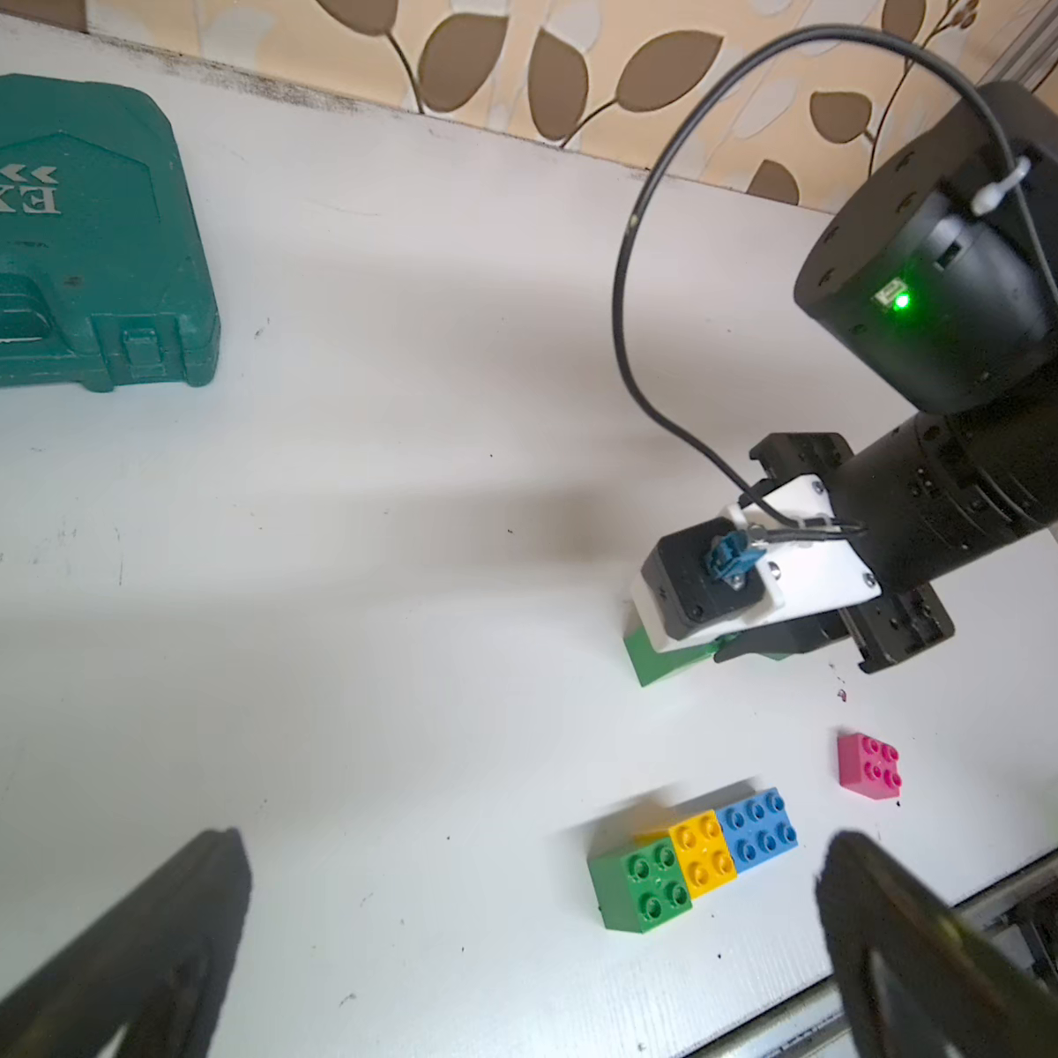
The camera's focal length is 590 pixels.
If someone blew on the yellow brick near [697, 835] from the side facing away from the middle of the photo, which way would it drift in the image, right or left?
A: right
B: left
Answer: B: left
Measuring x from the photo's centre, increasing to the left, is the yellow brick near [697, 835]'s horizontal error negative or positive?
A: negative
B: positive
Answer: A: negative
